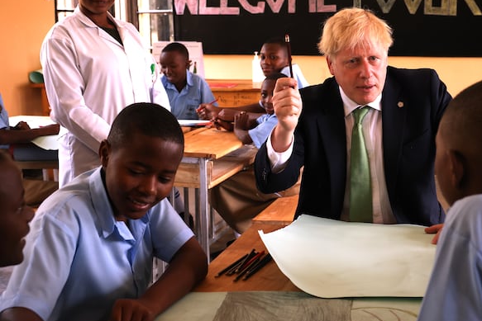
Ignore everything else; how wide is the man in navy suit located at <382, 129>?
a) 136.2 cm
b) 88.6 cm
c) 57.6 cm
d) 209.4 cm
c
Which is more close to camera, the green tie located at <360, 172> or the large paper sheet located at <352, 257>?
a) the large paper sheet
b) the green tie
a
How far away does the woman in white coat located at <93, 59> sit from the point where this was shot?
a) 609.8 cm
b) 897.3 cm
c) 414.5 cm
c
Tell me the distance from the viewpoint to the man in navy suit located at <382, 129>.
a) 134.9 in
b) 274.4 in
a
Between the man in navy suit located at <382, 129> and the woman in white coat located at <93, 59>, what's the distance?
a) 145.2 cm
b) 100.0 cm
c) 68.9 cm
a
